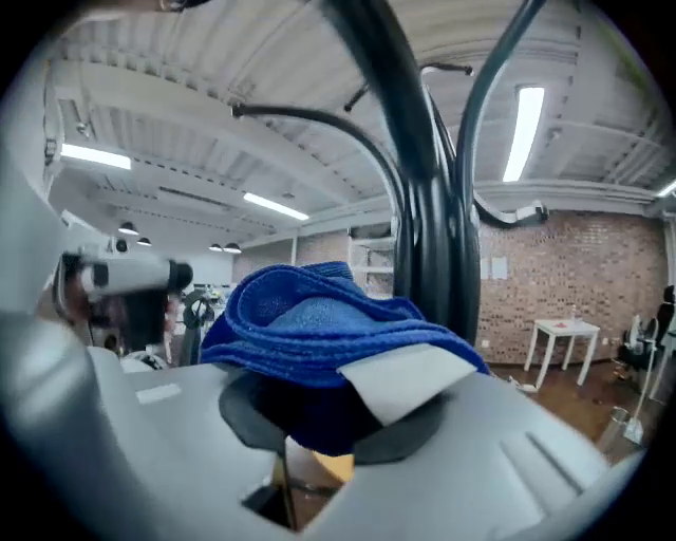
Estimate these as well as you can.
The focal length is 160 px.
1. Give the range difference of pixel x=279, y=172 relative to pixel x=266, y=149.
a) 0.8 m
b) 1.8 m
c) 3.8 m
a
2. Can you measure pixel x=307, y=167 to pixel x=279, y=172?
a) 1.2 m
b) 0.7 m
b
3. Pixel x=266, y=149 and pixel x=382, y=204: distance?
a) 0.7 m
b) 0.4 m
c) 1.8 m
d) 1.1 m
c
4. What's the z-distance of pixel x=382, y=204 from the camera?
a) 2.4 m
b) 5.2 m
a
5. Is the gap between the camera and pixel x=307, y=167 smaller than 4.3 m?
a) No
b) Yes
b
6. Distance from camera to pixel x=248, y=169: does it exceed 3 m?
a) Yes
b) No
b
